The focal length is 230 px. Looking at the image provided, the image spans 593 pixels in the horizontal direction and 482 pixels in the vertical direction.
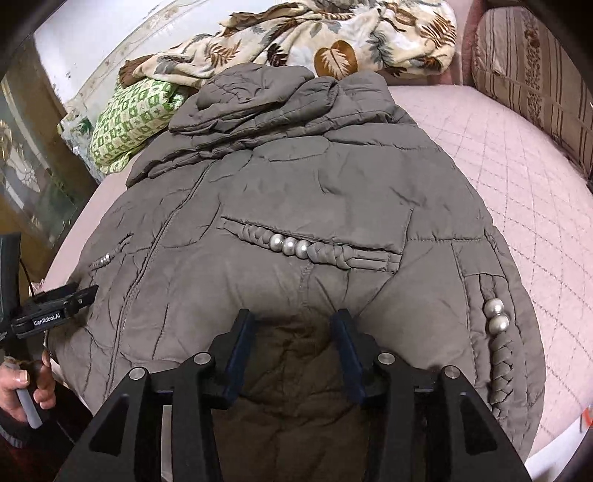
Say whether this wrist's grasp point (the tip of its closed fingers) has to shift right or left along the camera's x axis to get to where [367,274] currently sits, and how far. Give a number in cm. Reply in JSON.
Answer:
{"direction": "right", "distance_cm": 3.7}

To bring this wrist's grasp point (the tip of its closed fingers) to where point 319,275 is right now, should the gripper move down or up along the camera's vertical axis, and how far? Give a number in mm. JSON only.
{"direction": "up", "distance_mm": 26}

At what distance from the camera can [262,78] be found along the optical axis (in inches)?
11.37

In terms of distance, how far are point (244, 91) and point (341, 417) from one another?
0.37 m

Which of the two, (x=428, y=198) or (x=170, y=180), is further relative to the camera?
(x=170, y=180)

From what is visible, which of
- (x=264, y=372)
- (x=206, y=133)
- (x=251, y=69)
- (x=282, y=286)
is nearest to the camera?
(x=264, y=372)

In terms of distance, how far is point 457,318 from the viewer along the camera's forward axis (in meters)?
0.08

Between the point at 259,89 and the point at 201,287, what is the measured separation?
306mm

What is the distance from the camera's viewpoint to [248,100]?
243 millimetres

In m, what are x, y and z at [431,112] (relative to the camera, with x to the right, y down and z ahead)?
(0.231, -0.237, 0.270)

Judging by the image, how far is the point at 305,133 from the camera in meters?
0.25

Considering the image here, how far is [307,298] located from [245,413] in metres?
0.07

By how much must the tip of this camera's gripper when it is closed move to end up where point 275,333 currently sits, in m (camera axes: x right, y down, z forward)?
(-0.010, 0.002, -0.022)

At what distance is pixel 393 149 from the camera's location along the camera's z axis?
169mm

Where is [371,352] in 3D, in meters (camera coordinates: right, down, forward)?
(0.030, 0.037, 0.077)

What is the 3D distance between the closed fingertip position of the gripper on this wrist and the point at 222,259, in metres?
0.06

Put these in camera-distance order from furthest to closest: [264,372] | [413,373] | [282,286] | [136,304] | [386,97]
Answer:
[386,97] → [136,304] → [282,286] → [264,372] → [413,373]

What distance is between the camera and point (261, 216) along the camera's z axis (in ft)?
0.52

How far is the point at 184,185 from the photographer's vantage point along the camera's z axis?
255 mm

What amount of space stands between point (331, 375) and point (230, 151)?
0.29m

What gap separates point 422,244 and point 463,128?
0.28 m

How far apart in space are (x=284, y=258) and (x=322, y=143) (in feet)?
0.47

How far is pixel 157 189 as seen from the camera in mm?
276

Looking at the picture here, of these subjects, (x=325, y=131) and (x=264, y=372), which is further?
(x=325, y=131)

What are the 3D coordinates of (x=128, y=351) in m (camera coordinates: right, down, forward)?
(-0.116, 0.068, 0.120)

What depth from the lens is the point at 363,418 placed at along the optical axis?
0.08 meters
